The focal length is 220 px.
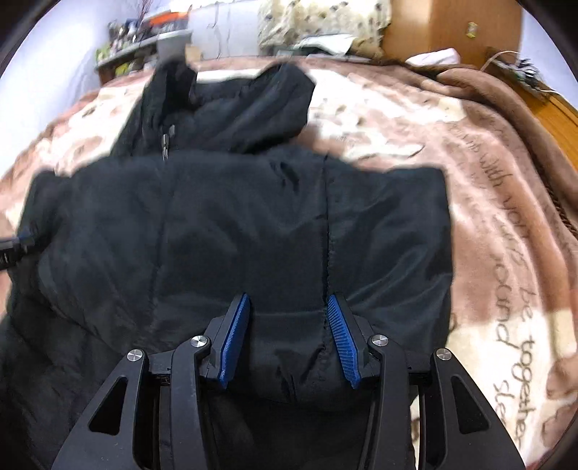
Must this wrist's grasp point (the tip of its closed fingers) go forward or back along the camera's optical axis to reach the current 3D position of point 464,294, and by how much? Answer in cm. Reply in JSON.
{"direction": "forward", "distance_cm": 2.9}

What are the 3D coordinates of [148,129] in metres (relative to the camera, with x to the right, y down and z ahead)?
(-0.184, -0.149, 0.222)

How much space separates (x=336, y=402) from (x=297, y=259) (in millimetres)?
82

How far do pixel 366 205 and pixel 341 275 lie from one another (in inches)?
2.13

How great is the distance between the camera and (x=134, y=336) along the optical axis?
0.313 feet

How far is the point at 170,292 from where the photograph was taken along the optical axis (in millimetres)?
112

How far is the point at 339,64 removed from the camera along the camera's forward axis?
62.1 cm

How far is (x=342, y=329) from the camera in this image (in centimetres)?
8.6

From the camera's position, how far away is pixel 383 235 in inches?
5.34

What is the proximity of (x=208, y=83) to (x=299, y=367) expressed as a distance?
1.455 feet

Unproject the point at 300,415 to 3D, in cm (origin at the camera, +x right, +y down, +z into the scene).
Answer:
(0.6, 8.9, 9.0)

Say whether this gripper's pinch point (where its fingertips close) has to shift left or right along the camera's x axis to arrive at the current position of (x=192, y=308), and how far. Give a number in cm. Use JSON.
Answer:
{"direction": "left", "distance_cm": 5.4}

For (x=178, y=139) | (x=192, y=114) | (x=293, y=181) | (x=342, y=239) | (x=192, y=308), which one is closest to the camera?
(x=192, y=308)

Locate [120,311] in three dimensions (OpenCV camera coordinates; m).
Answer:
(-0.098, 0.040, 0.098)

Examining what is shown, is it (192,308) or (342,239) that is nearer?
(192,308)

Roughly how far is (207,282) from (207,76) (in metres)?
0.726

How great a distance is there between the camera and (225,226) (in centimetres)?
13.1

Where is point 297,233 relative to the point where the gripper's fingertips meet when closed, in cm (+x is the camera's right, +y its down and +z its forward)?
(0.4, -4.2, 0.5)

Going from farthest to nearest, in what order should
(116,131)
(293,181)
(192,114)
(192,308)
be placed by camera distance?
1. (116,131)
2. (192,114)
3. (293,181)
4. (192,308)

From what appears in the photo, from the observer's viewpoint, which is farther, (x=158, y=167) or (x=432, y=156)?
(x=432, y=156)

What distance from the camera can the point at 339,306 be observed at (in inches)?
3.99

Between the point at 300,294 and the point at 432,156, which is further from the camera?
the point at 432,156

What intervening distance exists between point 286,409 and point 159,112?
1.148ft

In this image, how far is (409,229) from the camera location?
13.2cm

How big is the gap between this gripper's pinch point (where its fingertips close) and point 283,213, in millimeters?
57

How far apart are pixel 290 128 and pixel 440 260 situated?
0.186 m

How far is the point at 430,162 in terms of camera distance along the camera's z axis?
0.879ft
